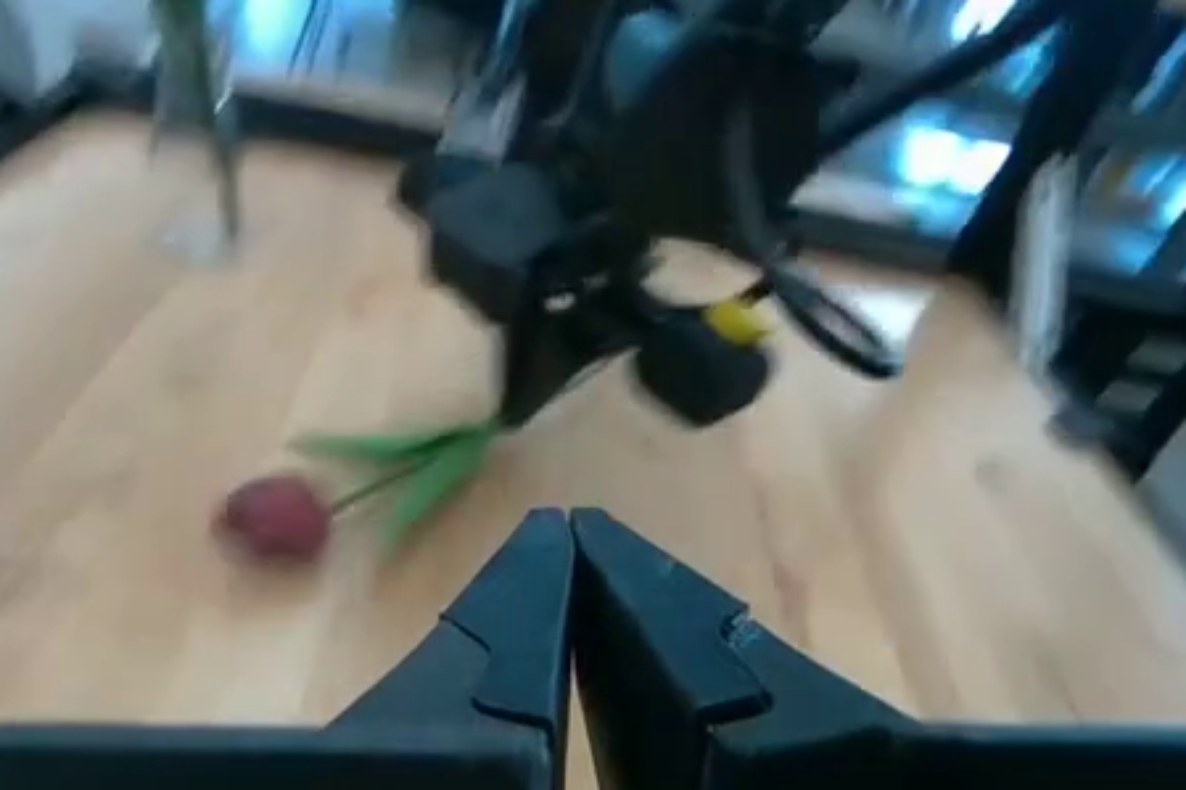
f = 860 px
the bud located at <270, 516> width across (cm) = 4.5
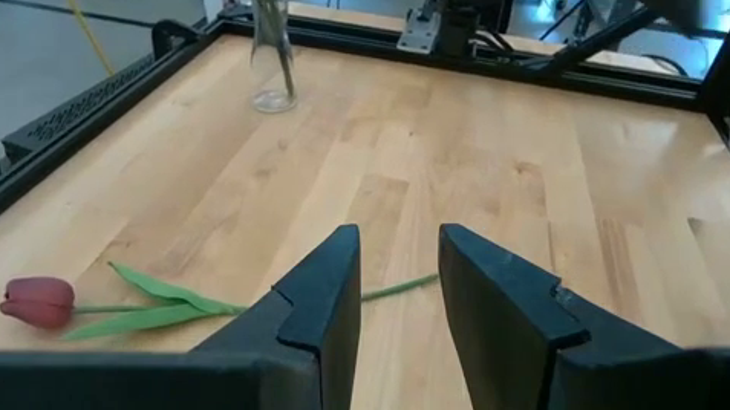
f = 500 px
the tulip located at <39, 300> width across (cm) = 3.4
